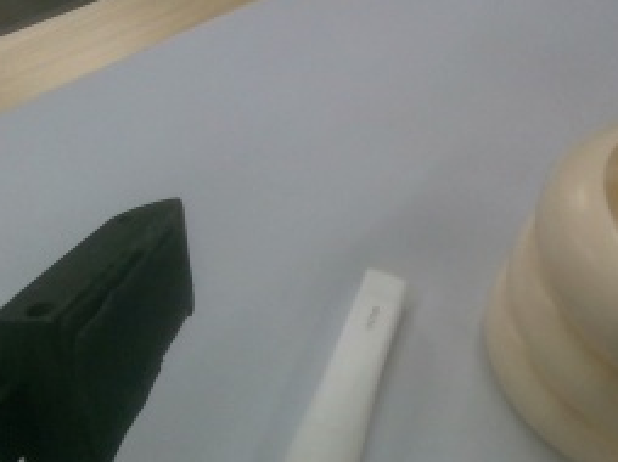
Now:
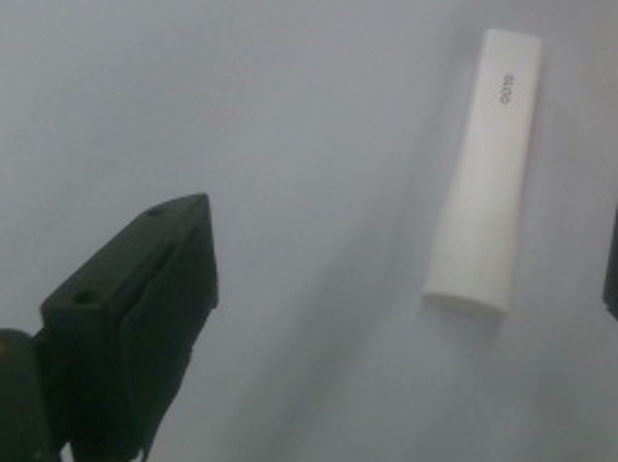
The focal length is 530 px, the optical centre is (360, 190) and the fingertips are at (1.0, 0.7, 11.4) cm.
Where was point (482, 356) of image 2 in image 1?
out of view
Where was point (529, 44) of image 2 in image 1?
[395, 286]
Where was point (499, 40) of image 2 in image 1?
[374, 279]
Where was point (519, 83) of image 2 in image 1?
[382, 315]
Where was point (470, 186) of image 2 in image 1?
[328, 394]
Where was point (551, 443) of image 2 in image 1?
out of view
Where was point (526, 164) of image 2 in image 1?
[379, 382]
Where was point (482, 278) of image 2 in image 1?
out of view
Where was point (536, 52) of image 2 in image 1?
[400, 292]
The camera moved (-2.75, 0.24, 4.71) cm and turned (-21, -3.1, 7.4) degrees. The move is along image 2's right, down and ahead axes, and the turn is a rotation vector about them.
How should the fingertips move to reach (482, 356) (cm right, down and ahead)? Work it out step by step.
Match in image 1: out of view, so can't triangulate
Depth by eye ≈ 15.6 cm
Right of the camera = (x − centre x) × depth / focal length = (482 − 360) × 15.6 / 530 = 3.6 cm
Down from the camera = (y − centre y) × depth / focal length = (356 − 190) × 15.6 / 530 = 4.9 cm
Offset = (right, down, depth) − fingertips = (3.6, 4.9, 15.6) − (1.0, 0.7, 11.4) = (2.6, 4.2, 4.2) cm
If I closed now, would that point be between the fingertips? no
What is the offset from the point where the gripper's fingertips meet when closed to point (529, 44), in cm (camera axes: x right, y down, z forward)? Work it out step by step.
Match in image 1: (395, 286)
Lens distortion: small
With the camera's turn undone = (395, 286) rotated by (21, 3.1, -7.4) degrees = (424, 83)
Shift in x = 424 − 529 = -105 px
Pixels from centre = 424 − 360 = 64 px
Depth = (focal length × move right − pixels from centre × move ahead) / shift = (530 × (-2.75) − 64 × 4.71) / (-105) = (-1457.5 − 301.44) / (-105) = -1758.94 / (-105) = 16.8 cm
Right of the camera = (x − centre x) × depth / focal length = (529 − 360) × 16.8 / 530 = 5.4 cm
Down from the camera = (y − centre y) × depth / focal length = (44 − 190) × 16.8 / 530 = -4.6 cm
Offset = (right, down, depth) − fingertips = (5.4, -4.6, 16.8) − (1.0, 0.7, 11.4) = (4.4, -5.3, 5.4) cm
If I closed now, would that point be between the fingertips? no
